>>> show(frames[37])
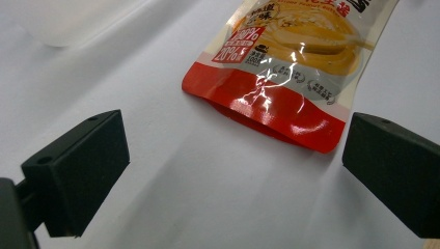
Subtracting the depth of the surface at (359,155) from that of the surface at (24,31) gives 95 millimetres.
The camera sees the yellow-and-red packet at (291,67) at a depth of 114 millimetres.
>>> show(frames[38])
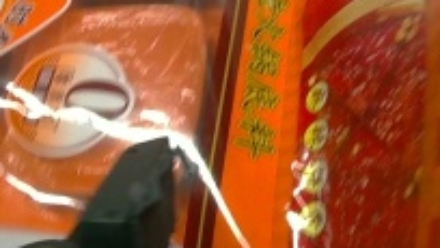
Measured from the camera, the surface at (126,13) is 148 millimetres away.
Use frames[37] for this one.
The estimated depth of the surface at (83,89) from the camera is 146 millimetres.
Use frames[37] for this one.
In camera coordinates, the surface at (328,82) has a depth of 114 millimetres.
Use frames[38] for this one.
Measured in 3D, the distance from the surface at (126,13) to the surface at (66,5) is 21 millimetres.
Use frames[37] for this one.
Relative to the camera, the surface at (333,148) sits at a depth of 105 millimetres.
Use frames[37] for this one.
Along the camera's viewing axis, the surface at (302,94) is 110 millimetres out.
